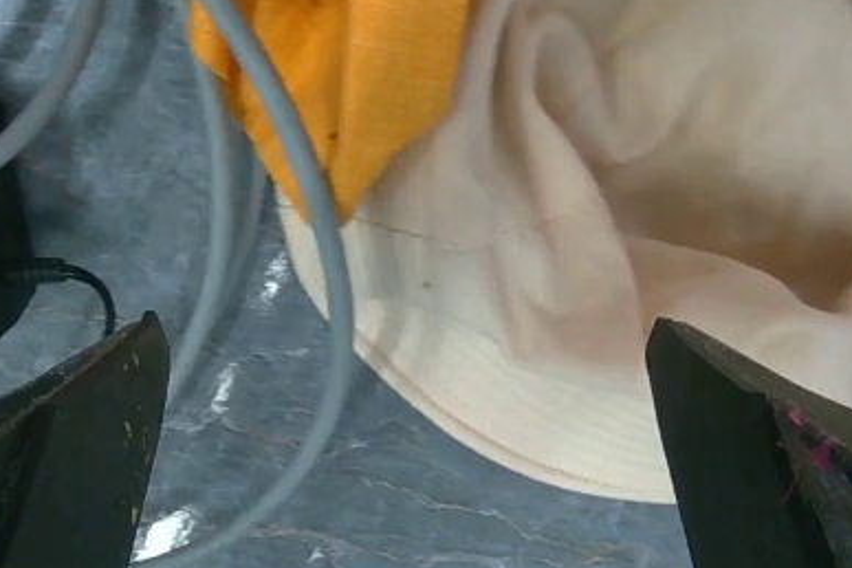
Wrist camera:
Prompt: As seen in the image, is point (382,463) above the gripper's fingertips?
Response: no

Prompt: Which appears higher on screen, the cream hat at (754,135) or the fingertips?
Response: the cream hat at (754,135)

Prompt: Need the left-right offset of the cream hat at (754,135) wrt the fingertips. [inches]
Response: 3.8 inches to the right

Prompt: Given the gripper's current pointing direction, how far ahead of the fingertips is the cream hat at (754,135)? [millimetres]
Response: 93 millimetres

